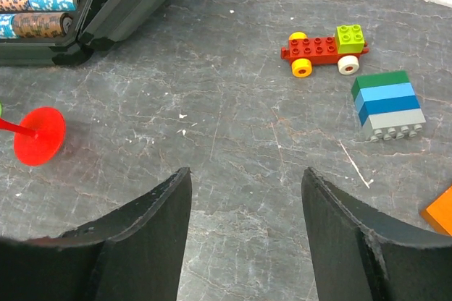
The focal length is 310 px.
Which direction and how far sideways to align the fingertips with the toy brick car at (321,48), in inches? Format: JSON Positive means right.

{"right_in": 3.9}

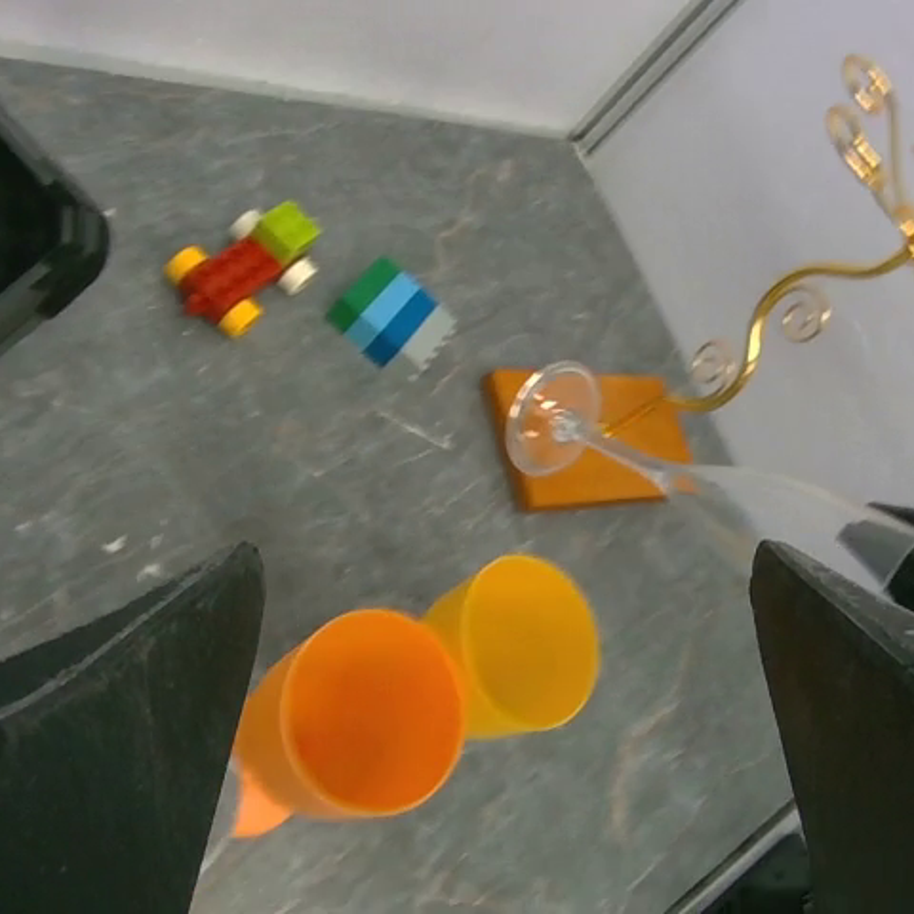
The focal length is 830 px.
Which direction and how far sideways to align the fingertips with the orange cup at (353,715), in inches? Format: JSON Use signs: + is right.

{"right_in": -3.2}

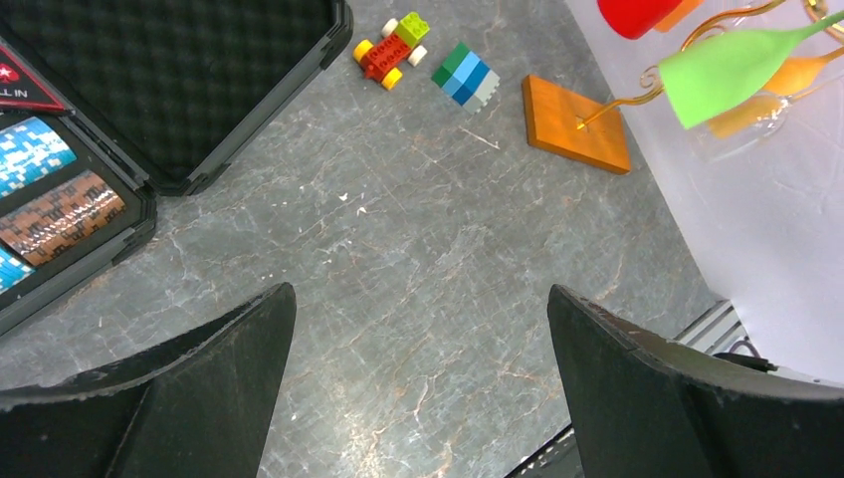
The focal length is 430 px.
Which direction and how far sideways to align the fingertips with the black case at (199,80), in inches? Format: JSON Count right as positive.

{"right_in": -7.1}

